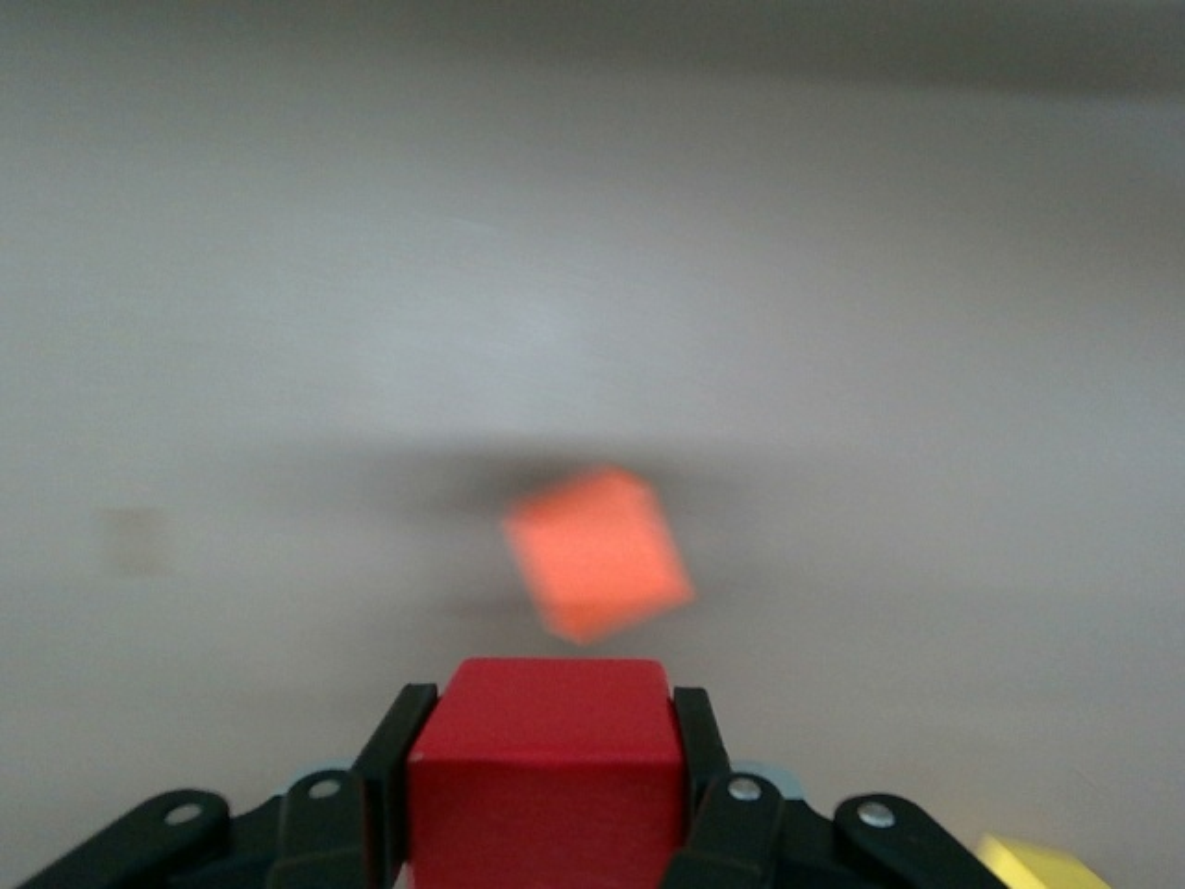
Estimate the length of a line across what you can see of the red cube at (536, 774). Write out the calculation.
Real size ~ 4.7 cm
Opposite edges: (408, 774), (684, 774)
Apparent size = 684 - 408 = 276 px
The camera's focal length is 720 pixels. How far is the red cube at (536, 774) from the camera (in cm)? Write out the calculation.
Depth = focal length * real size / apparent size = 720 * 4.7 / 276 = 12.3 cm
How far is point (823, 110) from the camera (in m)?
0.314
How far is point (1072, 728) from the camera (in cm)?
35.0
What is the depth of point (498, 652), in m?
0.321
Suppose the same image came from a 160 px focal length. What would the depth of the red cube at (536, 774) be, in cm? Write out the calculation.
Depth = focal length * real size / apparent size = 160 * 4.7 / 276 = 2.7 cm
